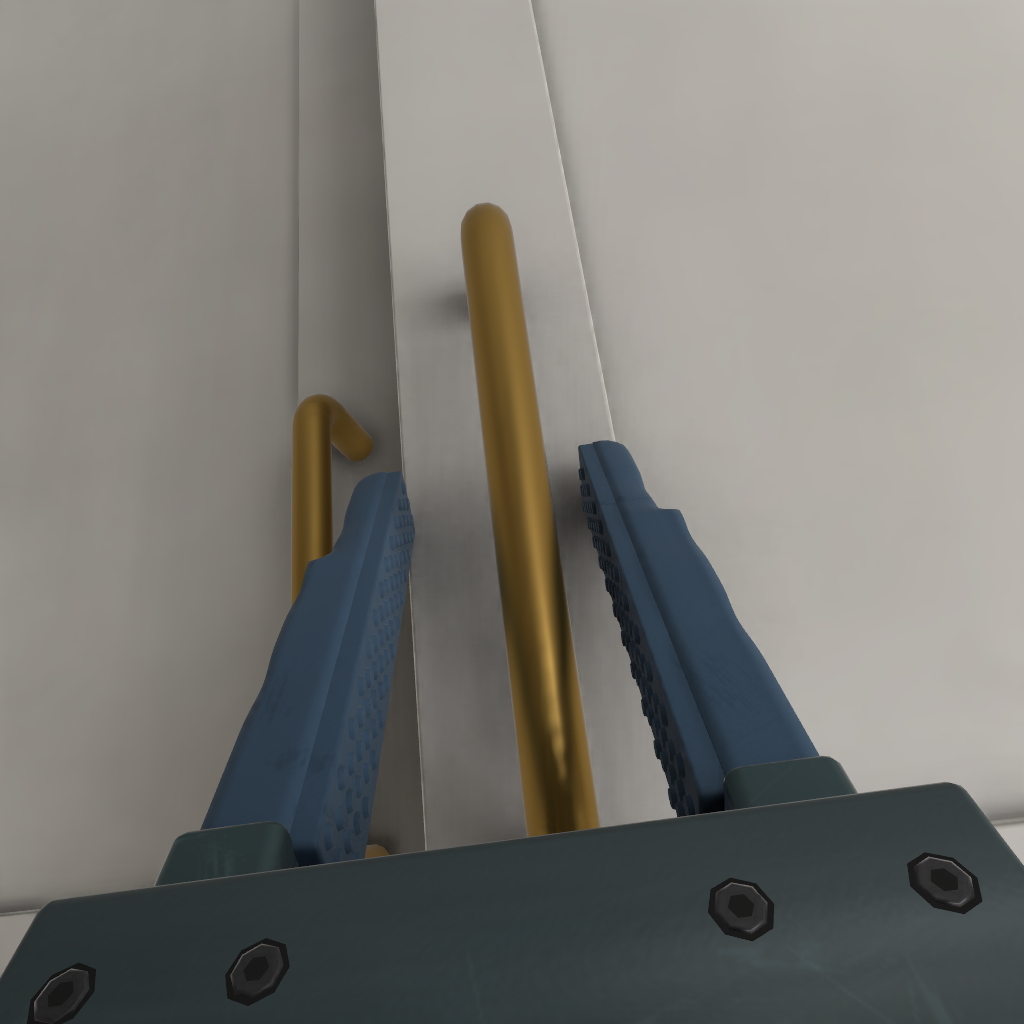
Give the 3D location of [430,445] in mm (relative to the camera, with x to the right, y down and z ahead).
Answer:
(-21, -17, 182)

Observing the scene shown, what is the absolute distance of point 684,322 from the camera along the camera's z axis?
0.20 m

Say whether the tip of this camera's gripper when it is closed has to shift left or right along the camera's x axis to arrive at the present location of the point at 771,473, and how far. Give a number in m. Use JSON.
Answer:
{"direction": "right", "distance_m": 0.070}

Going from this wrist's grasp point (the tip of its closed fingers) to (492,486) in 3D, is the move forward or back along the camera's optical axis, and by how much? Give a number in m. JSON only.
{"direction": "back", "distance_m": 0.035}

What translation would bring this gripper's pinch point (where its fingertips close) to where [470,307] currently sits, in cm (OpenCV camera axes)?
(-0.5, -3.8, -1.9)

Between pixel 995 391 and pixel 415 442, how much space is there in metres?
0.15

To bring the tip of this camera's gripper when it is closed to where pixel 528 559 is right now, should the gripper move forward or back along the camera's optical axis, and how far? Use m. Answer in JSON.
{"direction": "back", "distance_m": 0.044}

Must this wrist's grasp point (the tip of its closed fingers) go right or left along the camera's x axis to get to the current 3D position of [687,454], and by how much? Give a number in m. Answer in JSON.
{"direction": "right", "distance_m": 0.050}

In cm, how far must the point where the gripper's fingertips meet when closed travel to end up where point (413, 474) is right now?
2.4

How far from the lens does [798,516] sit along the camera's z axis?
0.17 m

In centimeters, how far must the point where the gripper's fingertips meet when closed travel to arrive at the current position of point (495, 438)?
3.5

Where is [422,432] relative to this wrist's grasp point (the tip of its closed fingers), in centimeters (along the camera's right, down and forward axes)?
(-1.9, -1.5, 1.5)

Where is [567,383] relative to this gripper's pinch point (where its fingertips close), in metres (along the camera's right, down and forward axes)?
(0.019, -0.028, 0.017)

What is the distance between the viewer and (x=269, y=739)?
9.0 cm

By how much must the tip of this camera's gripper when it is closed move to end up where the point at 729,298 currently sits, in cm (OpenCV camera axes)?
(6.6, -5.5, 3.1)

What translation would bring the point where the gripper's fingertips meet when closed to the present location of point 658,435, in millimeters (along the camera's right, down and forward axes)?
(43, -15, 17)

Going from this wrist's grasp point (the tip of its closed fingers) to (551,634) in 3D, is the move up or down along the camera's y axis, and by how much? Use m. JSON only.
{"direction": "down", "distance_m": 0.026}

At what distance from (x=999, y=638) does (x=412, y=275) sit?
0.573 feet

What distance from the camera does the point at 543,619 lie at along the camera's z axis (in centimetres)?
12.0

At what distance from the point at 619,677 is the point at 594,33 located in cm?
22.1
